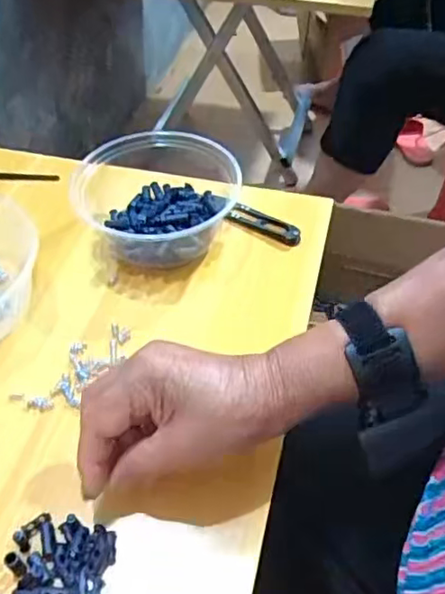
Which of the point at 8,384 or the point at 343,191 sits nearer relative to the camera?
the point at 8,384

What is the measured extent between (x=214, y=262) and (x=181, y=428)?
20.1 cm

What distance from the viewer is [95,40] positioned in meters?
1.41

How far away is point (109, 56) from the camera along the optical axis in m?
1.47

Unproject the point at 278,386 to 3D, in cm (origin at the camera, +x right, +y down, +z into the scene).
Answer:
(3.2, 4.9, 33.3)

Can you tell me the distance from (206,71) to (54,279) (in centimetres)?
85.4

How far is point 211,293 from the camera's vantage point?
0.49 metres

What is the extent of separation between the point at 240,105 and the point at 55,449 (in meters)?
1.00

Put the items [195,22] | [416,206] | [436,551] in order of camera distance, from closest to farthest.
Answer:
[436,551]
[195,22]
[416,206]

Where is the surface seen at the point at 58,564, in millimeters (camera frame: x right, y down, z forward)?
(-90, 147, 342)

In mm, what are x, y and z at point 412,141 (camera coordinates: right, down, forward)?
(463, -378, 1414)

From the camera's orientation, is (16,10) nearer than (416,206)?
Yes

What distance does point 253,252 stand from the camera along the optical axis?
509 mm

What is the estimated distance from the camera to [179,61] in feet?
5.25

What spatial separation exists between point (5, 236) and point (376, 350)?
32.1 cm

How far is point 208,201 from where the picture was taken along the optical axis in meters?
0.51

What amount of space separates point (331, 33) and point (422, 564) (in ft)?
4.53

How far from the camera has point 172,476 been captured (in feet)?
1.14

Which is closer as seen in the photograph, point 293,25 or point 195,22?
point 195,22

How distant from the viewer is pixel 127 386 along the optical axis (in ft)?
1.09

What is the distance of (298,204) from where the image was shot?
0.54 metres

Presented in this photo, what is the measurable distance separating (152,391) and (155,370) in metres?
0.01

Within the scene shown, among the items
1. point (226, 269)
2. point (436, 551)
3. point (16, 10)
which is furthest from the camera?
point (16, 10)
